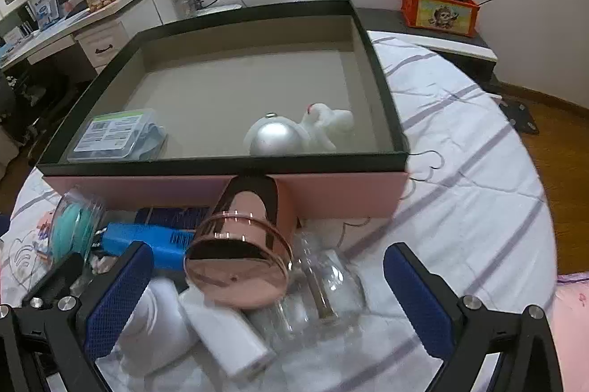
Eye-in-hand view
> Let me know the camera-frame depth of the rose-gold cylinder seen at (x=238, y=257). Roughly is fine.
10 cm
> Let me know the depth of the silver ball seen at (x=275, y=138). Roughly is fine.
16 cm
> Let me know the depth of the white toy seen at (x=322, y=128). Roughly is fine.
15 cm
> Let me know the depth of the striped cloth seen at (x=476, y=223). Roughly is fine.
14 cm
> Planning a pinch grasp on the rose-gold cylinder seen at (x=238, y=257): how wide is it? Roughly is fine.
4 cm
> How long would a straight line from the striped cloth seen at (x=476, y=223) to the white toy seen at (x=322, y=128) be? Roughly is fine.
12 cm
